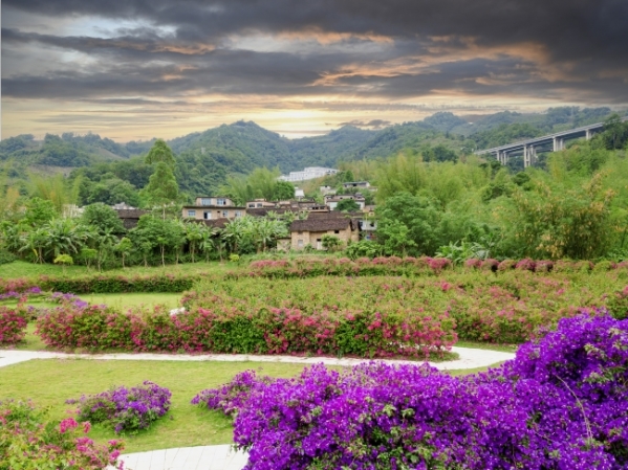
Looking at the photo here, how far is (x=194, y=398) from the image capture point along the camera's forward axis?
5.72 meters

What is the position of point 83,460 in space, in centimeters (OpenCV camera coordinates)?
(-154, 151, 330)

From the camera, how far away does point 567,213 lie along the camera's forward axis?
15.2 m

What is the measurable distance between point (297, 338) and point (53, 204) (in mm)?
28087

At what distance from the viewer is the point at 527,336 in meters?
8.62

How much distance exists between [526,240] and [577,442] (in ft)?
47.2

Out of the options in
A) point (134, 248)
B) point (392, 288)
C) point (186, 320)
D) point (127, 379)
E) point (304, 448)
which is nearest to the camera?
point (304, 448)

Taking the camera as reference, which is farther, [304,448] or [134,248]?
[134,248]

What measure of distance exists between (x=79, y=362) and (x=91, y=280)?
9.64m

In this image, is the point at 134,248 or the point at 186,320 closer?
the point at 186,320

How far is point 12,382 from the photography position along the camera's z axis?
7.14 m

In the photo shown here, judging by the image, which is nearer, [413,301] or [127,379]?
[127,379]

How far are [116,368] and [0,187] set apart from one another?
2509cm

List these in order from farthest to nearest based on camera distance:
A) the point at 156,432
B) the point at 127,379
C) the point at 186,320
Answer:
the point at 186,320 > the point at 127,379 > the point at 156,432

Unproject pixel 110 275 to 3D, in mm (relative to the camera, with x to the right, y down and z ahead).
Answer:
(-7158, 1440, 17399)

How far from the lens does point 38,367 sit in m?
8.03

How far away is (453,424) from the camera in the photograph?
120 inches

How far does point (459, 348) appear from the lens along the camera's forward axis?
872 cm

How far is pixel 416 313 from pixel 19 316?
7.80 m

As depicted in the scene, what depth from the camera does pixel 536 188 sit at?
16461 mm

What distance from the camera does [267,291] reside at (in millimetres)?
10931

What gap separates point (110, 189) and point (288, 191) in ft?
69.0

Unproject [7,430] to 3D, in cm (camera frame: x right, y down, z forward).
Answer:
(-225, 144, 363)
